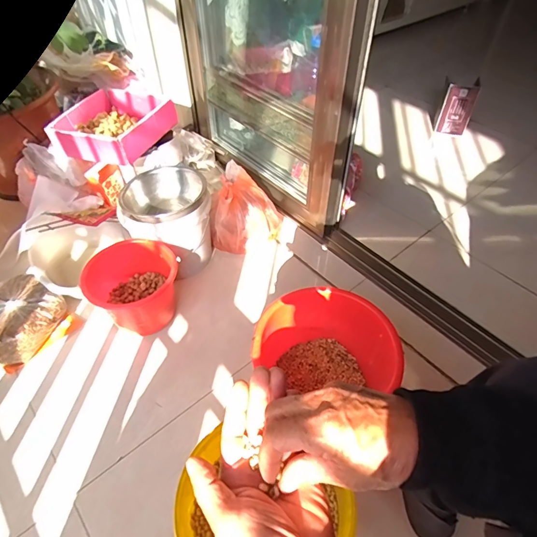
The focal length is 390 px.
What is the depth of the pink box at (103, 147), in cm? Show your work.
Edge pixels: (68, 157), (158, 96)
Physical size ≈ 35.2 cm
Size in the image = √((158 − 68)² + (157 − 96)²) = 109 px
Distance = focal length × physical size / size in the image = 390 × 35.2 / 109 = 125.9 cm
